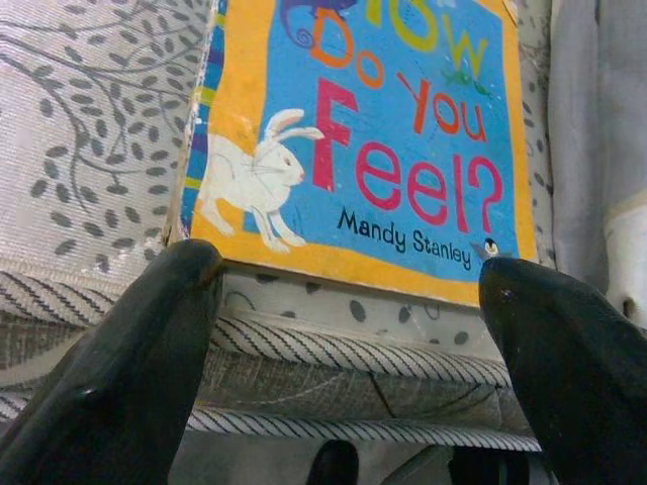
Question: Which of point column 405, row 384 or point column 129, row 306 is the shorter distance from the camera?
Answer: point column 129, row 306

Question: Which of the book at column 374, row 141 or point column 141, row 240 is the shorter distance from the camera?
Answer: point column 141, row 240

Question: Which of point column 476, row 166 or point column 110, row 38 is the shorter distance from the camera?
Answer: point column 110, row 38

Question: Which of point column 533, row 358 or point column 420, row 53 is the shorter distance from the camera?
Answer: point column 533, row 358

Question: what is distance between the book at column 374, row 141 and point column 110, row 38
Answer in cm. Round it.
Answer: 9

